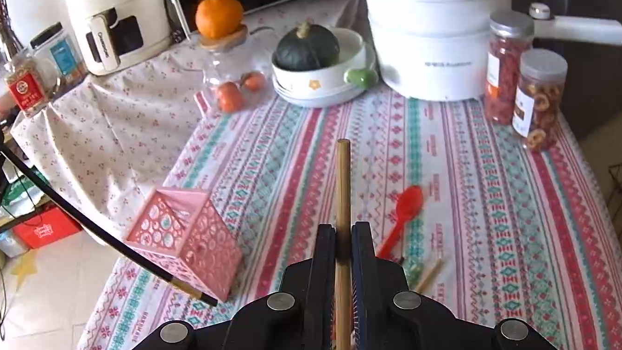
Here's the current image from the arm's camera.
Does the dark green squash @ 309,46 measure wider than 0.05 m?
yes

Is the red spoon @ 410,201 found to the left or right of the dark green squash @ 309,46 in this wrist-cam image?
right

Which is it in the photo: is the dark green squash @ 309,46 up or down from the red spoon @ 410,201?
up

